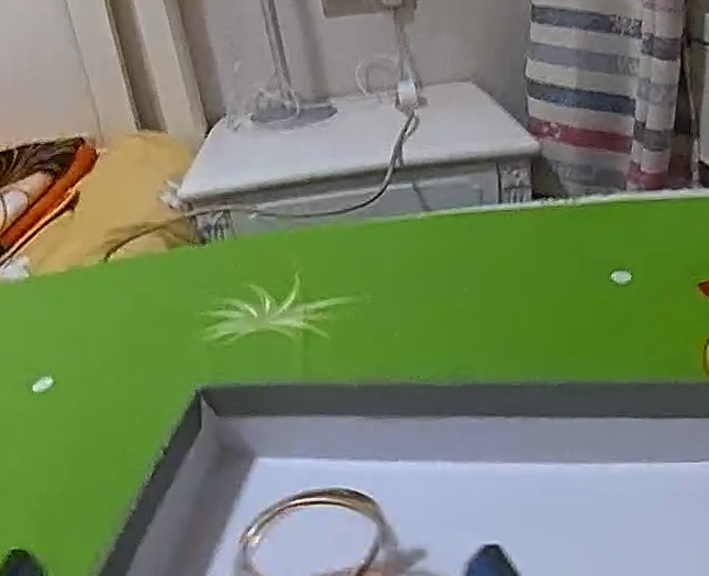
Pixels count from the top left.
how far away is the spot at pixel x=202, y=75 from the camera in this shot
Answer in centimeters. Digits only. 125.8
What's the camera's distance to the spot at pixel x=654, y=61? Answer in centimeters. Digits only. 77.0
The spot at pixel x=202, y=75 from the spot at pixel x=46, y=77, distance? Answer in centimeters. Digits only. 31.0
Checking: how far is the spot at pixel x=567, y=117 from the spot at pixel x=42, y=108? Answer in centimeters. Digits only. 97.4
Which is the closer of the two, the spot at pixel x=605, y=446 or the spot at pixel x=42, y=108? spot at pixel x=605, y=446
